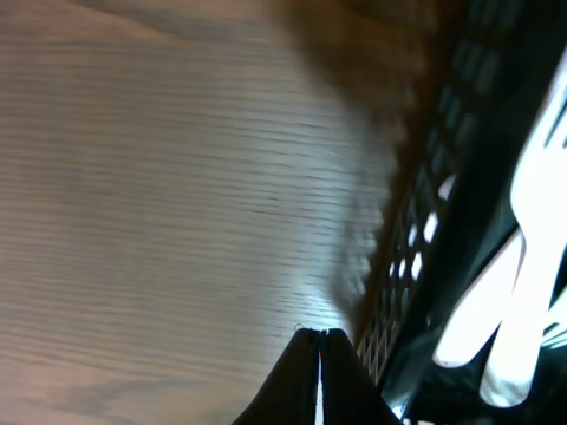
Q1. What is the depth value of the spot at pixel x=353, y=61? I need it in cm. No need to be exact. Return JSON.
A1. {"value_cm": 13}

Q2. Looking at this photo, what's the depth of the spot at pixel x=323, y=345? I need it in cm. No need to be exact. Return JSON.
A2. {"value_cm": 8}

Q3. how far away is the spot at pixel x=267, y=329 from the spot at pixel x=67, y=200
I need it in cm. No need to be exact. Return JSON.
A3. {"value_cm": 11}

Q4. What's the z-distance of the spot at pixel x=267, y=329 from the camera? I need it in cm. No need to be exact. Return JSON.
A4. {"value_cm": 19}

